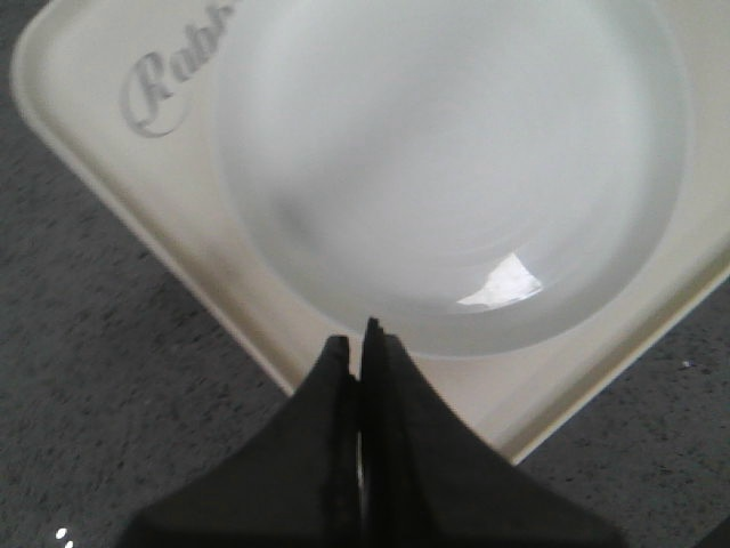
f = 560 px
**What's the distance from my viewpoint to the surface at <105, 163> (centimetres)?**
24.2

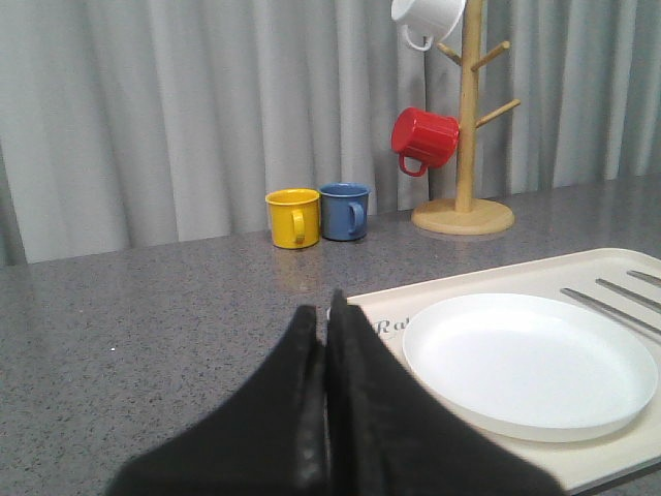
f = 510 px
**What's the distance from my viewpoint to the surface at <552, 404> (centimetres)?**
36.4

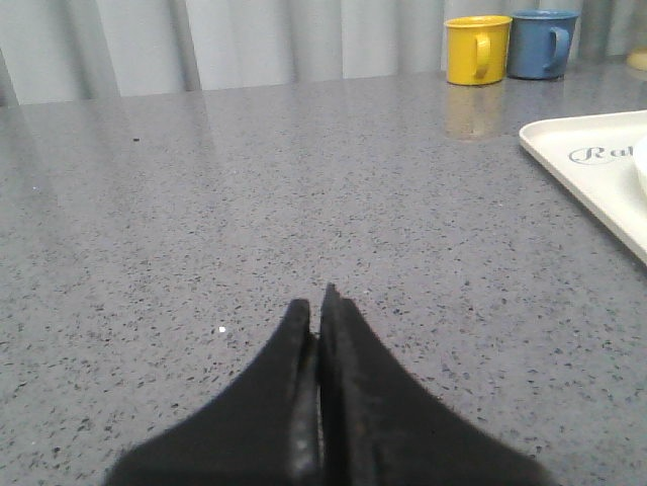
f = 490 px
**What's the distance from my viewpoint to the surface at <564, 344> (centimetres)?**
20.1

